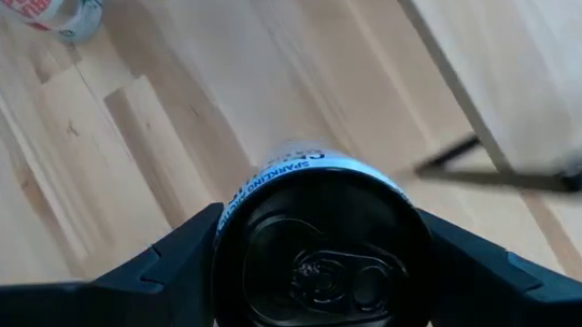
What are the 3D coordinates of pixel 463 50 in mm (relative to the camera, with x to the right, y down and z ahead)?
(69, -46, 139)

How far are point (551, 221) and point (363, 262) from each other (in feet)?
0.900

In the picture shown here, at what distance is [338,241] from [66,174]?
0.311m

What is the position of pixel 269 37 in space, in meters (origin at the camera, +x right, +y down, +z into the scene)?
(-0.018, -0.107, 0.294)

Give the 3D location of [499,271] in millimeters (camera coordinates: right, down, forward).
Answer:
(40, 21, 67)

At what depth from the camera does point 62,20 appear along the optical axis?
0.271 metres

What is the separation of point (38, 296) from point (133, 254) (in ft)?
0.979

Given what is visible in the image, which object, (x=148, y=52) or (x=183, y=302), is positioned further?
(x=148, y=52)

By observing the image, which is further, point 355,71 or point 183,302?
point 355,71

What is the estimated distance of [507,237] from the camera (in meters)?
0.277

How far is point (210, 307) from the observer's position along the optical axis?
69mm

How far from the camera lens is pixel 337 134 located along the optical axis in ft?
0.948

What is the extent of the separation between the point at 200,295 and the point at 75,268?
12.06 inches

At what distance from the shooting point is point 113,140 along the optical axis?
30.4cm

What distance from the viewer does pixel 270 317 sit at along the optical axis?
79 millimetres

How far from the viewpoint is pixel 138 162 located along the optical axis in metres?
0.303

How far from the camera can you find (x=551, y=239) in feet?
0.901

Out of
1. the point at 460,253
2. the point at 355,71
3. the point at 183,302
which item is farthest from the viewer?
the point at 355,71

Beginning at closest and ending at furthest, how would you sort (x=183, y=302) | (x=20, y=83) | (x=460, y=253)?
(x=183, y=302), (x=460, y=253), (x=20, y=83)

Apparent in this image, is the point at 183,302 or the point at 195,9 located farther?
the point at 195,9

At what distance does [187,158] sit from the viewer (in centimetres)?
29.9

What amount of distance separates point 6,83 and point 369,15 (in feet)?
1.076

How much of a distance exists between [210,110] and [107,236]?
0.143m
